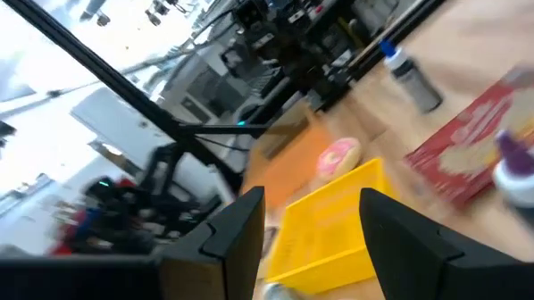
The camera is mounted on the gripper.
Input: Is the x-value of the red packet near [522, 106] larger than that of the bottle near [405, 71] in the image?
Output: Yes.
Input: The red packet near [522, 106] would linger in the frame longest under a pan in which direction, left or right?
Output: Right.
